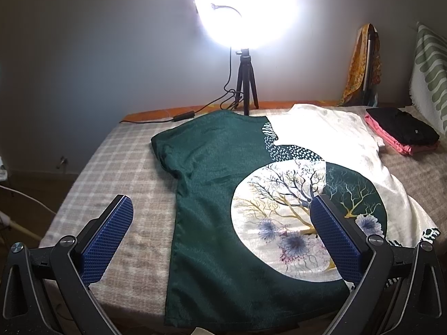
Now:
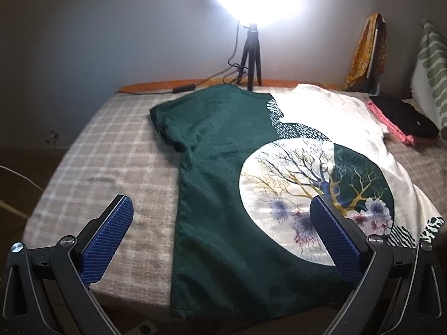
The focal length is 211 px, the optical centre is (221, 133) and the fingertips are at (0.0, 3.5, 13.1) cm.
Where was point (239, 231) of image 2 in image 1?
[228, 251]
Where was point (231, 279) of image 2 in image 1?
[218, 294]
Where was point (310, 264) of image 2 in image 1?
[294, 281]
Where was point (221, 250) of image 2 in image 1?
[211, 268]
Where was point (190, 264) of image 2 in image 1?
[183, 279]
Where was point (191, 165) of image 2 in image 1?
[187, 191]
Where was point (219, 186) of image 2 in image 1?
[212, 210]
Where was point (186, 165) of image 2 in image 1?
[182, 192]
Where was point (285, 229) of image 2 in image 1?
[271, 249]
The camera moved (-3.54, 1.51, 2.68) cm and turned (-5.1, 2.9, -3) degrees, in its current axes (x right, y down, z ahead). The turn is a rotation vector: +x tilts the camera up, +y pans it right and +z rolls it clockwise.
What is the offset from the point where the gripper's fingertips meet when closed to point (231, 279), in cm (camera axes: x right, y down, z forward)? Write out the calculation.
Match in image 1: (218, 294)
Lens distortion: too large to triangulate
Depth ~ 19.5 cm
Right of the camera ~ 1.1 cm
Down from the camera ~ 16.4 cm
From the fingertips = (right, down, depth) - fingertips = (1.1, 16.4, 19.5) - (0.0, 3.5, 13.1) = (1.1, 12.9, 6.4) cm
Would closing now pinch that exact spot? no
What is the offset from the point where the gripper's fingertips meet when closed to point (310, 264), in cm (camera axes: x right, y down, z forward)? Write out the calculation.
Match in image 1: (294, 281)
Lens distortion: too large to triangulate
Depth ~ 20.4 cm
Right of the camera ~ 10.8 cm
Down from the camera ~ 15.9 cm
From the fingertips = (right, down, depth) - fingertips = (10.8, 15.9, 20.4) - (0.0, 3.5, 13.1) = (10.8, 12.4, 7.3) cm
Would closing now pinch that exact spot? no
